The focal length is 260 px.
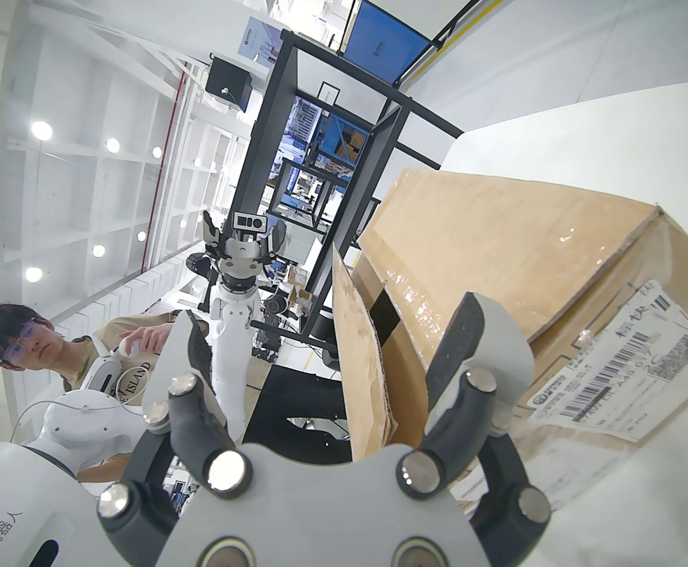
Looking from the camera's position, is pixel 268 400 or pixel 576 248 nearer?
pixel 576 248

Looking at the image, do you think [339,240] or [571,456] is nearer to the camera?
[571,456]

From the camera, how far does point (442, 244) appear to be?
19.1 centimetres

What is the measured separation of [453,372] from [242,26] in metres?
4.680

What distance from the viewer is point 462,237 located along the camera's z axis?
174 millimetres

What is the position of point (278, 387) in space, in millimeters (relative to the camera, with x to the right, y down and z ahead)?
(-205, 360, 948)

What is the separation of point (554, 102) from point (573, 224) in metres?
1.581

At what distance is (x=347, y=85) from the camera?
10.779 ft

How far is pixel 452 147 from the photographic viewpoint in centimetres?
56.2

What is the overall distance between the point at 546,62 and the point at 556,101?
35.6 centimetres

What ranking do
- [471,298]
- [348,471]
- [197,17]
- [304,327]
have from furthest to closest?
[197,17]
[304,327]
[471,298]
[348,471]

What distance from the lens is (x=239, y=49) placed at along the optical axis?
3.163 metres

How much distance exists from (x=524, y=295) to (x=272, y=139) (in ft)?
2.880

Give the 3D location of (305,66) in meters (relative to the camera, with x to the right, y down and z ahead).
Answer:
(-0.381, -2.881, 3.153)

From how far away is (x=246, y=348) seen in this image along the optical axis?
560 mm

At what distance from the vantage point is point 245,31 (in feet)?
10.060

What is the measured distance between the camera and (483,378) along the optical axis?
72mm

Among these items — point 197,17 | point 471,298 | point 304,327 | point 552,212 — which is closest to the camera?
point 471,298

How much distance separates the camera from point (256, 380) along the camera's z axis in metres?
0.910

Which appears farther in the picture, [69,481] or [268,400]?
[268,400]

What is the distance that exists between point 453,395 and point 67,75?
4.859 m

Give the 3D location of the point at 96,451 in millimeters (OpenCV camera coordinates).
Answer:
(-415, 280, 433)
